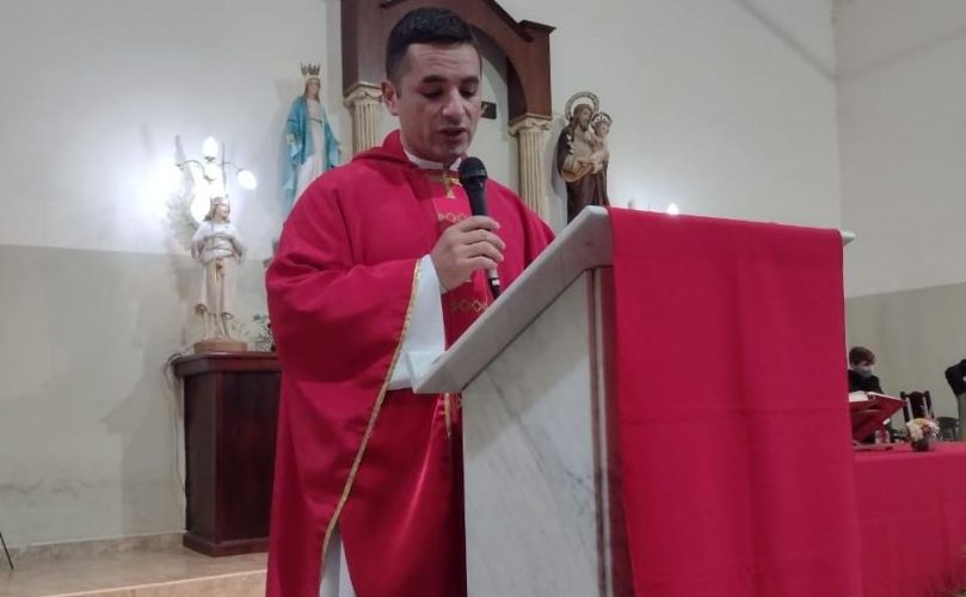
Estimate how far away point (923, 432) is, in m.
2.662
